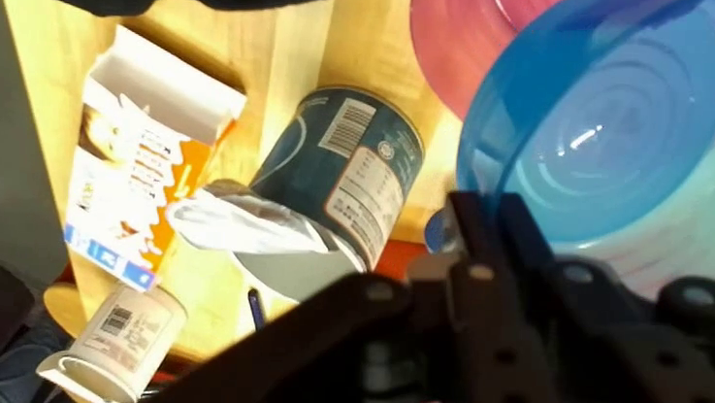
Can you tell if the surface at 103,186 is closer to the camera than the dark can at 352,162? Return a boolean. false
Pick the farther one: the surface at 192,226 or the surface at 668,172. surface at 192,226
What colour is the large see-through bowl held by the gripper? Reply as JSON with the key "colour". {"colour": "blue"}
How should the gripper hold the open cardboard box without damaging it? Grip it gently to avoid crushing it
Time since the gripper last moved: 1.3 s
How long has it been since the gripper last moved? The gripper last moved 1.3 seconds ago.
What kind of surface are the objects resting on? A light wooden tabletop
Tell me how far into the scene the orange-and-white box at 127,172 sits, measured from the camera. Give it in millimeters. 458
